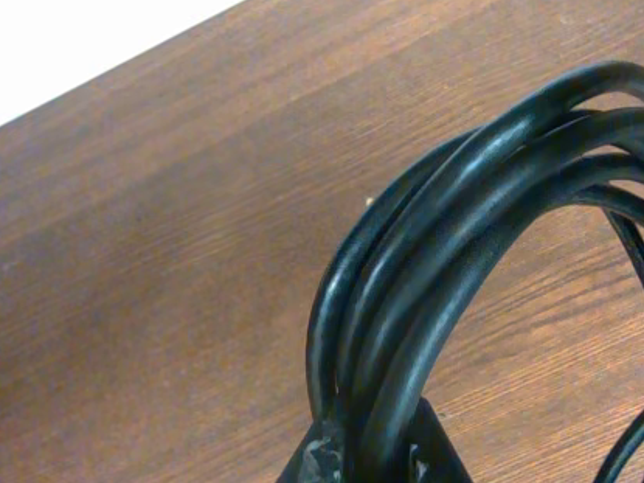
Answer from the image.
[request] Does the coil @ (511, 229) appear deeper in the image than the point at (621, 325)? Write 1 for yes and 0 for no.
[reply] 0
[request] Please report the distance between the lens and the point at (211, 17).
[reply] 20.9 inches
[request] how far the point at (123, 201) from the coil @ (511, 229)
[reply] 17.8 inches
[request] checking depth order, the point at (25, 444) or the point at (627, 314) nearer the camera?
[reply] The point at (627, 314)
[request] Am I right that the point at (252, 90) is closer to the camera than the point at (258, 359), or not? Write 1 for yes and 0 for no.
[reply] 0
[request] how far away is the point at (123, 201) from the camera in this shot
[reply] 18.9 inches
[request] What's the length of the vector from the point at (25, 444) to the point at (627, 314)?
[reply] 18.1 inches
